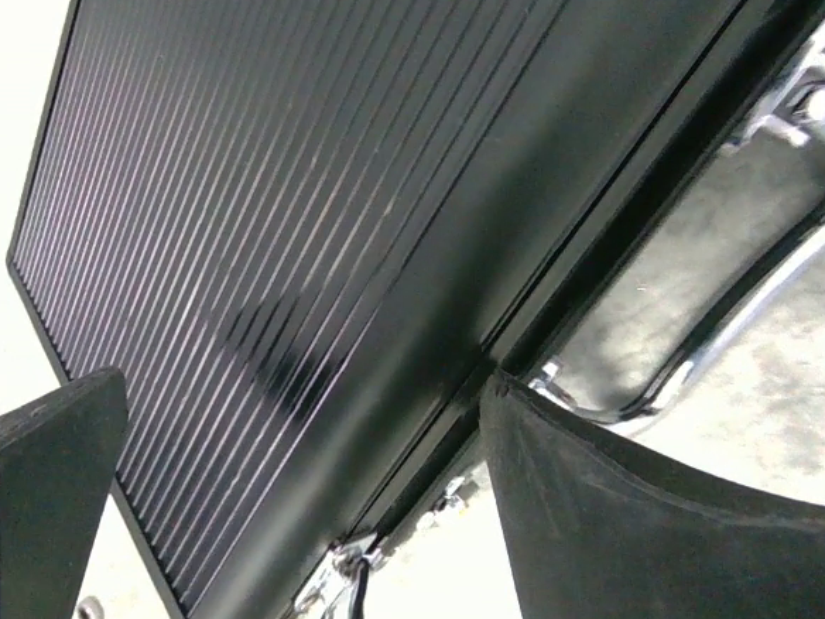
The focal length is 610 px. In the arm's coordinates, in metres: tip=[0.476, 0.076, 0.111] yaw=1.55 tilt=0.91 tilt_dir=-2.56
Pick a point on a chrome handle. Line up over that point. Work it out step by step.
Chrome handle: at (808, 116)
Going straight down, the gripper lands at: (300, 380)
Error right in the image ≈ 0.095 m
Error up in the image ≈ 0.062 m
Image right, in the arm's axes = (cos(yaw), sin(yaw)) = (cos(1.55), sin(1.55)) = (0.021, 1.000)
Image up, in the arm's axes = (-sin(yaw), cos(yaw)) = (-1.000, 0.021)
Move = error right × image right + error up × image up = 0.095 × (0.021, 1.000) + 0.062 × (-1.000, 0.021) = (-0.060, 0.096) m
Goal = tip + move = (0.476, 0.076) + (-0.060, 0.096) = (0.416, 0.172) m
Distance to move = √((-0.060)² + 0.096²) = 0.113 m
Lined up to begin with (within 0.02 m)? 0.113 ≥ 0.02, so no
